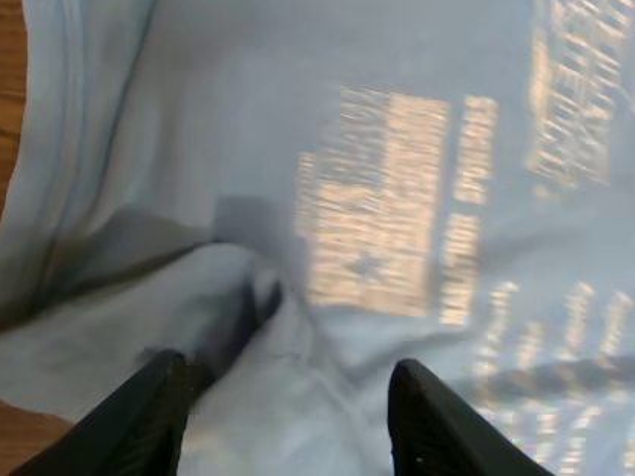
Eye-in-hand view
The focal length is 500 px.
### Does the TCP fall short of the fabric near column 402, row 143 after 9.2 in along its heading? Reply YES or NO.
NO.

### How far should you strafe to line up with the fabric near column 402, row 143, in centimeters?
right by 4.5

